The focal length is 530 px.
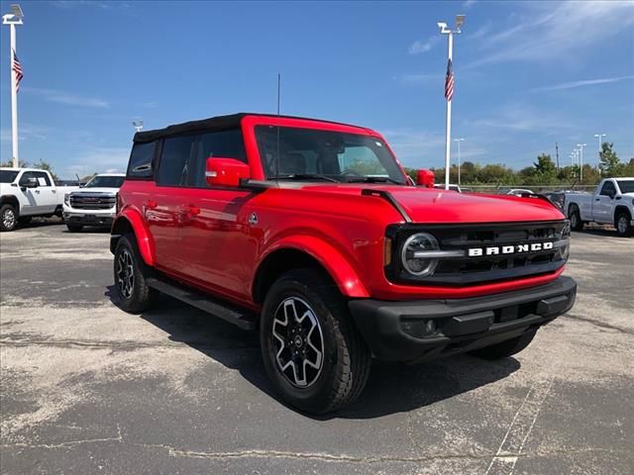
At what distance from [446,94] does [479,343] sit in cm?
2240

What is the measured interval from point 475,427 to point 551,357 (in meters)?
1.66

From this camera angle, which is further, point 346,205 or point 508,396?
point 508,396

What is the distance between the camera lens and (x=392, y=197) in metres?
2.99

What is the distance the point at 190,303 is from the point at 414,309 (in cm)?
243

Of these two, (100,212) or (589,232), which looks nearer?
(100,212)

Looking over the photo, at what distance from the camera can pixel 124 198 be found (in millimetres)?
6223

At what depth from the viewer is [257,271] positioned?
3.75 meters

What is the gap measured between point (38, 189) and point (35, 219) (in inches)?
206

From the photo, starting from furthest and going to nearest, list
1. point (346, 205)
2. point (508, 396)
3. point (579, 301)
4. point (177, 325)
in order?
point (579, 301), point (177, 325), point (508, 396), point (346, 205)

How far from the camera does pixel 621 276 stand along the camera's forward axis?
8.77m

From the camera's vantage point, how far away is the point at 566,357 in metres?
4.54

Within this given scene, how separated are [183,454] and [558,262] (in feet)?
9.03

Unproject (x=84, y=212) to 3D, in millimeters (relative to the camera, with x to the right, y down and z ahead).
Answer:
(-6810, -741, 15500)

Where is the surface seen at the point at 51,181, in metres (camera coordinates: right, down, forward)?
(-9.13, -1.92, 18.16)

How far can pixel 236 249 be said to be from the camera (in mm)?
4035

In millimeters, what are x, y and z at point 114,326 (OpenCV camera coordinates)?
(-2074, 908, 5414)

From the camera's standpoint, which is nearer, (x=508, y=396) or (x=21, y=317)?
(x=508, y=396)

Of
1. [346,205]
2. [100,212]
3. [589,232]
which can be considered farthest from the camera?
[589,232]

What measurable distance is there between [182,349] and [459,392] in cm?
239

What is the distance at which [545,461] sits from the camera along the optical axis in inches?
112

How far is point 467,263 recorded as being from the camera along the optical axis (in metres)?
3.06

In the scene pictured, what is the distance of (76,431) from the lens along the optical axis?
10.4 ft
